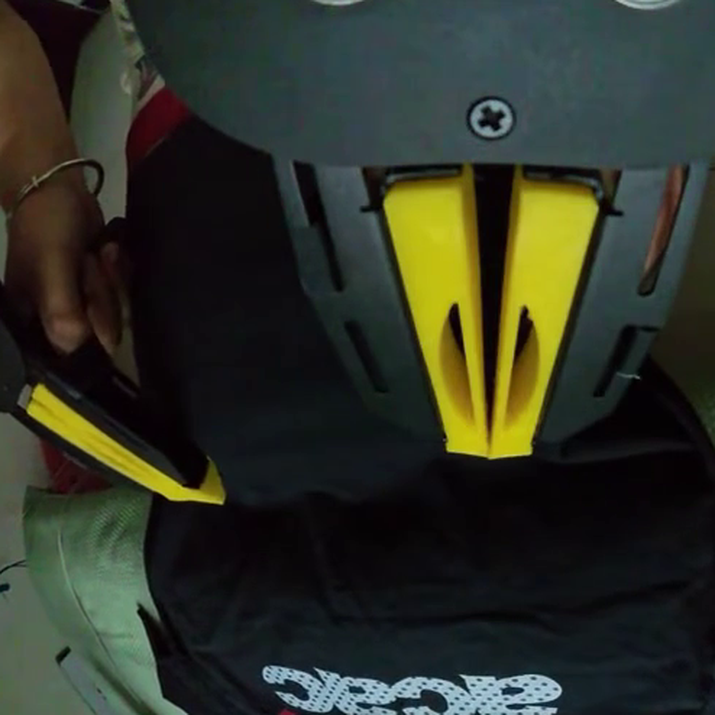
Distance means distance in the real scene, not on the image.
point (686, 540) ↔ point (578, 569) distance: 6.3 cm.
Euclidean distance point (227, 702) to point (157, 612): 12.5 cm.
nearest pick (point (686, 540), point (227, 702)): Point (686, 540).
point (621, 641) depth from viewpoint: 15.9 cm.
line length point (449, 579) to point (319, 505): 9.9 cm.
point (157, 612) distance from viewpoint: 37.8 cm.
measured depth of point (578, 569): 17.3 cm.
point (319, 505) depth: 26.2 cm.
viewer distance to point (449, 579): 20.7 cm.
